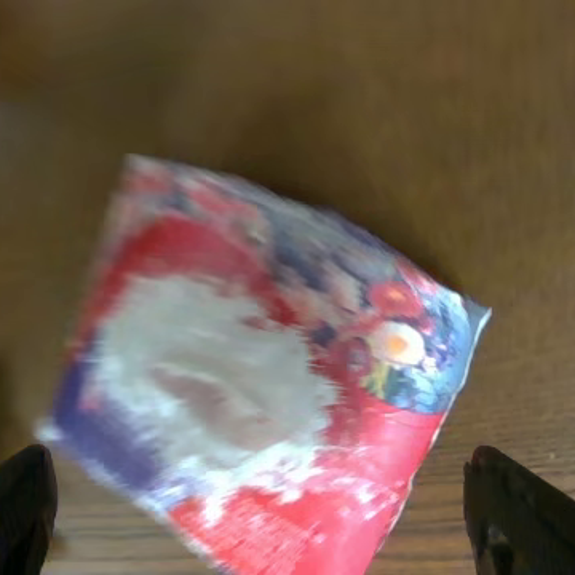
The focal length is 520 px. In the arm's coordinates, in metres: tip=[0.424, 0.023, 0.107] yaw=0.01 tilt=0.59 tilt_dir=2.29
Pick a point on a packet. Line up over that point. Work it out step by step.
Packet: at (269, 360)
Going straight down, the gripper lands at: (335, 409)
Error right in the picture ≈ -0.021 m
Error up in the picture ≈ 0.013 m
Picture right, in the arm's axes = (cos(yaw), sin(yaw)) = (cos(0.01), sin(0.01)) = (1.000, 0.010)
Picture up, in the arm's axes = (-sin(yaw), cos(yaw)) = (-0.010, 1.000)
Move = error right × picture right + error up × picture up = -0.021 × (1.000, 0.010) + 0.013 × (-0.010, 1.000) = (-0.021, 0.013) m
Goal = tip + move = (0.424, 0.023) + (-0.021, 0.013) = (0.403, 0.036) m
Length of the move = √((-0.021)² + 0.013²) = 0.025 m
Already lined up (within 0.02 m)? 0.025 ≥ 0.02, so no
